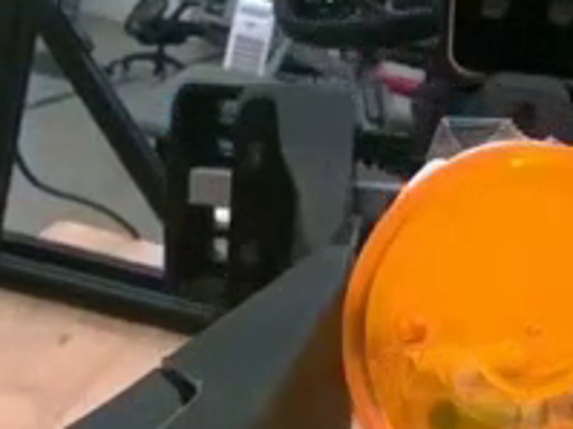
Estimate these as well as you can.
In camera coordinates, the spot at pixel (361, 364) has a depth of 3.9 in.
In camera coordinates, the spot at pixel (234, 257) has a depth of 9.5 in.
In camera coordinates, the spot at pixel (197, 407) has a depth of 2.8 in.
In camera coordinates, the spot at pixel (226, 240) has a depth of 10.0 in.
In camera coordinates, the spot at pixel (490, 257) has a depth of 3.8 in.
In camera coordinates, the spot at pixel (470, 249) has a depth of 3.8 in.
